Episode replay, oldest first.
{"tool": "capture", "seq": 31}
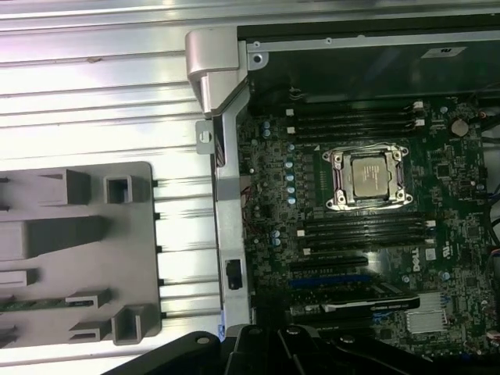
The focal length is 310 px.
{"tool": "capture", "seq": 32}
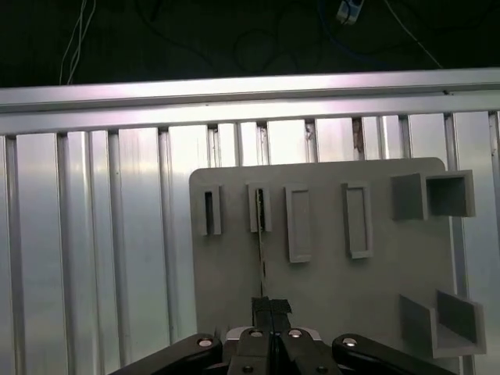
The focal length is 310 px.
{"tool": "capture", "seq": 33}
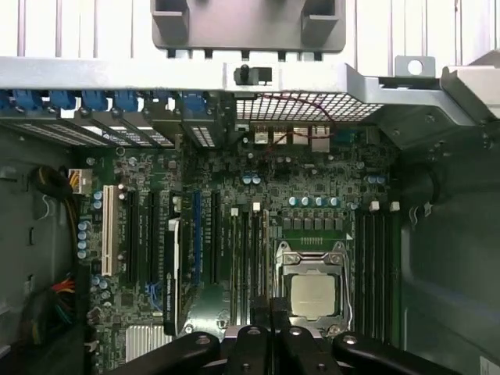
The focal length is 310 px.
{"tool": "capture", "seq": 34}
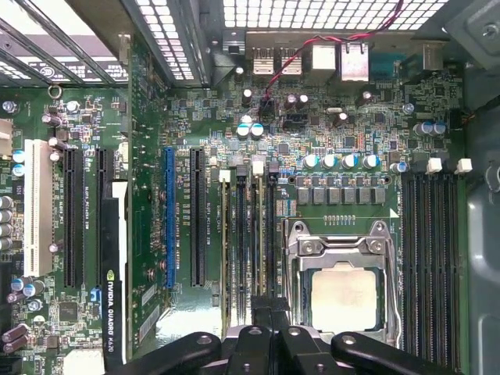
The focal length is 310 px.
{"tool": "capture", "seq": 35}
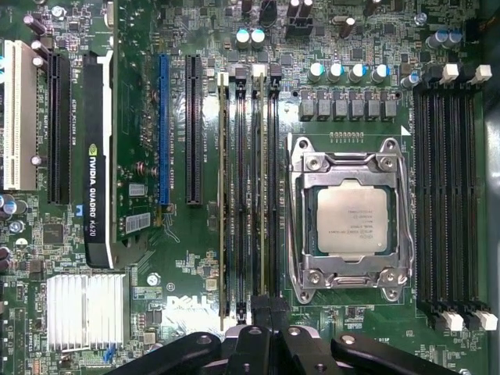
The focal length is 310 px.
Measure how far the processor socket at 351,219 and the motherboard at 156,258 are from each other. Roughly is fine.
Roughly 12 centimeters.
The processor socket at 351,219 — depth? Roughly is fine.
Roughly 19 centimeters.
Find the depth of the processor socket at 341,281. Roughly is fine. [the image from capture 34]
Roughly 20 centimeters.
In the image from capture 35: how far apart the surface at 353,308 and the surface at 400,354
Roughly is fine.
Roughly 10 centimeters.
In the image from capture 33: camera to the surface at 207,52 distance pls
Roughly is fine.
Roughly 33 centimeters.
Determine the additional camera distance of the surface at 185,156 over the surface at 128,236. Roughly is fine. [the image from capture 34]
Roughly 7 centimeters.
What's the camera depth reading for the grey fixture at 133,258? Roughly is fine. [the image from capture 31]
Roughly 36 centimeters.
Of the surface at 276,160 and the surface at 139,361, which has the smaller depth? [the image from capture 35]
The surface at 139,361.
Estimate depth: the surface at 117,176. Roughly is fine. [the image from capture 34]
Roughly 21 centimeters.
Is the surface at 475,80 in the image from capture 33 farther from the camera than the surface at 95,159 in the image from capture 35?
Yes.
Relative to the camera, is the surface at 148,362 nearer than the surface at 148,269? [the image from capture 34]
Yes.
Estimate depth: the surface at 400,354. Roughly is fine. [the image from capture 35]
Roughly 10 centimeters.
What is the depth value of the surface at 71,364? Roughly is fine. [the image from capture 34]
Roughly 19 centimeters.
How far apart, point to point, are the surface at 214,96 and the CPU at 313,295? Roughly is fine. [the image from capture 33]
Roughly 21 centimeters.
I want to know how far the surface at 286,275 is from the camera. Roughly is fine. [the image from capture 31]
Roughly 36 centimeters.
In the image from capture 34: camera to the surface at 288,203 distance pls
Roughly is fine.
Roughly 21 centimeters.
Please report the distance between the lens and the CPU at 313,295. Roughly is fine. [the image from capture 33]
Roughly 30 centimeters.
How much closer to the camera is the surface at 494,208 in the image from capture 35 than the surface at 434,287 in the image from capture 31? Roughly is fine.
16 centimeters.
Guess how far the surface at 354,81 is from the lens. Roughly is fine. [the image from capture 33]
Roughly 17 centimeters.
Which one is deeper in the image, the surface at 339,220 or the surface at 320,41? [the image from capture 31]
The surface at 339,220.
